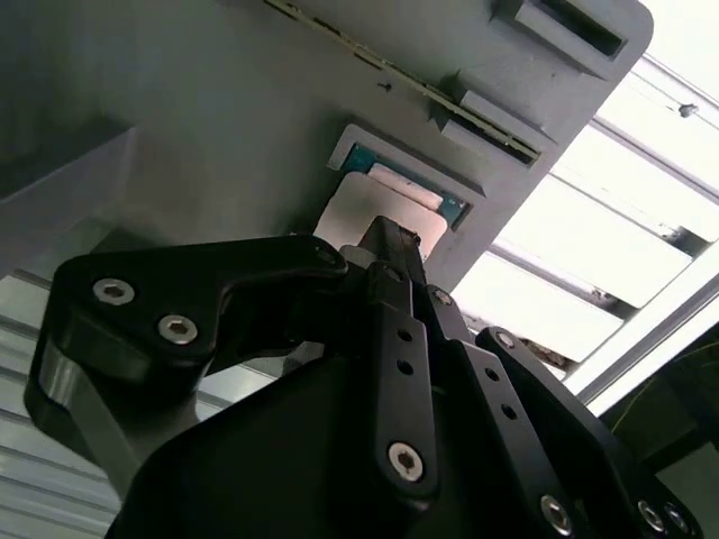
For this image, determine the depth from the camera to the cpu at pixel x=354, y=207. Around 16.3 cm.
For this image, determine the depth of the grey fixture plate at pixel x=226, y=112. Around 16.1 cm.
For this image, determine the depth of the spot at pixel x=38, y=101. Around 16.2 cm.
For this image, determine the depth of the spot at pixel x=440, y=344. Around 10.9 cm.
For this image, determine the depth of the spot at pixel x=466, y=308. Around 20.9 cm.
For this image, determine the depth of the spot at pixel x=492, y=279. Around 20.0 cm.
